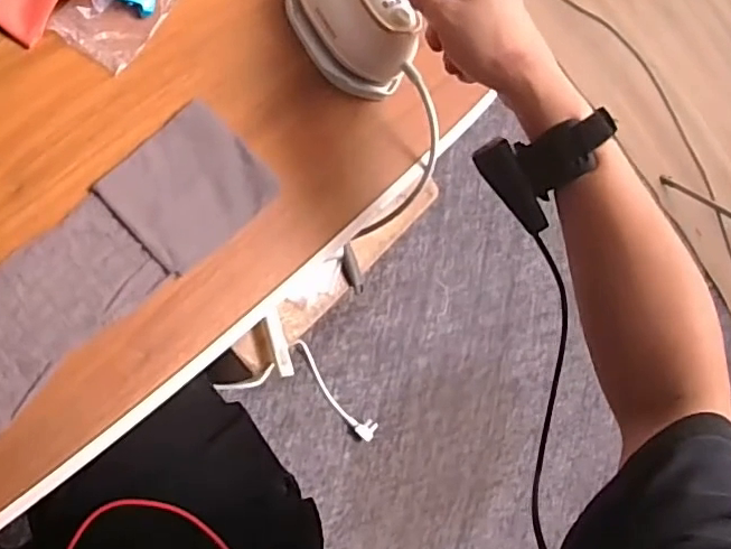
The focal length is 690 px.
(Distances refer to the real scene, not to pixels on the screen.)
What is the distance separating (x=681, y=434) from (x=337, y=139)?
1.220ft

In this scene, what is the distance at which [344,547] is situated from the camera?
1183 millimetres

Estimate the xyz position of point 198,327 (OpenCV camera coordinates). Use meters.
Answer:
(-0.120, 0.039, 0.488)

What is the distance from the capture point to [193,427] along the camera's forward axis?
24.18 inches

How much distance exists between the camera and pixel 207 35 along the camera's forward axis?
1.795 ft

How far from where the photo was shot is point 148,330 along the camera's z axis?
1.545ft

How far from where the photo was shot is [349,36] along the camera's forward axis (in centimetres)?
55.9

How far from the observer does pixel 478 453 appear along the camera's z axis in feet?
4.475

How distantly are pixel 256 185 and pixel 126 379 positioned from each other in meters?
0.182

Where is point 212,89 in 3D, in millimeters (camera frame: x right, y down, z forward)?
(-121, -151, 537)

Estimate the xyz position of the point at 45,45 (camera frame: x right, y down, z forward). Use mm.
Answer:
(-248, -185, 483)

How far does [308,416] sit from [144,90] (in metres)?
0.803

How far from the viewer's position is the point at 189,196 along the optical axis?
1.661 ft

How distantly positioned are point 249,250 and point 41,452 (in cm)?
21.5

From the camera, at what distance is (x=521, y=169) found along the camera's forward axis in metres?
0.471

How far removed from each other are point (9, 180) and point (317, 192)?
0.247 meters

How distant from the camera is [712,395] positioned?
39.3cm
